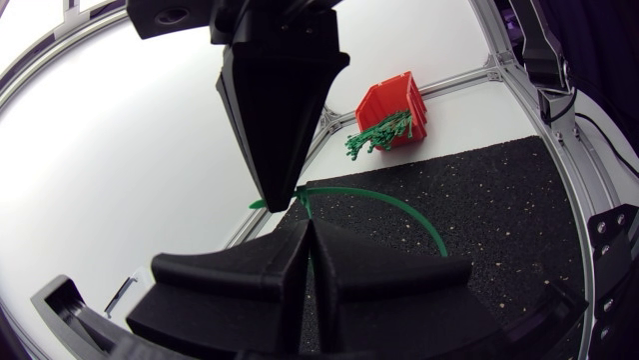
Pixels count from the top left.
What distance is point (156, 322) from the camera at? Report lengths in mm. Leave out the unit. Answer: 25
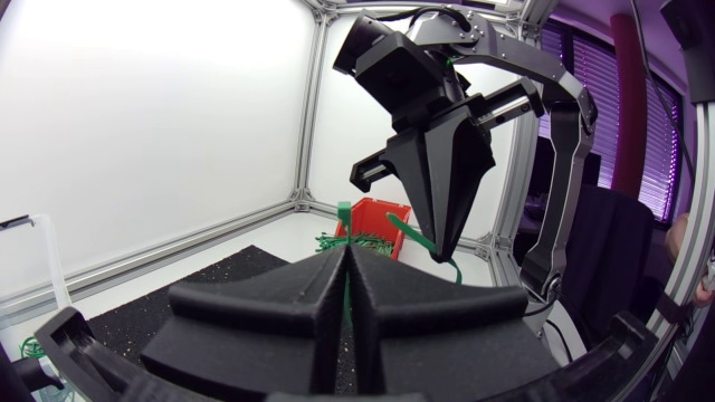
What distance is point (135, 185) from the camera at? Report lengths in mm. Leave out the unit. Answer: 382
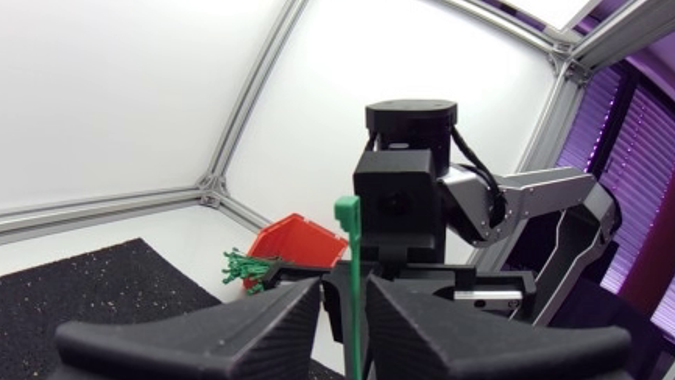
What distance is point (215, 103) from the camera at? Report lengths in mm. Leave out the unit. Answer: 826
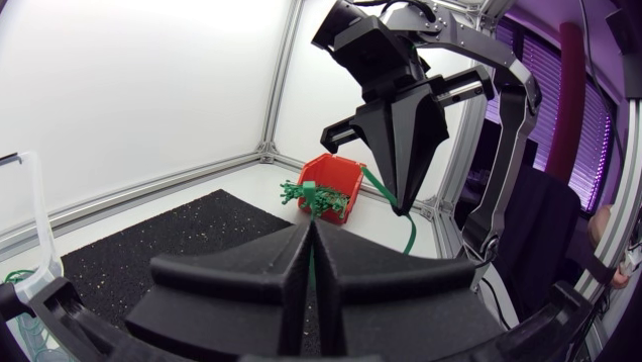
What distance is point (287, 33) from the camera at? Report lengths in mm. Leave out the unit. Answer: 753
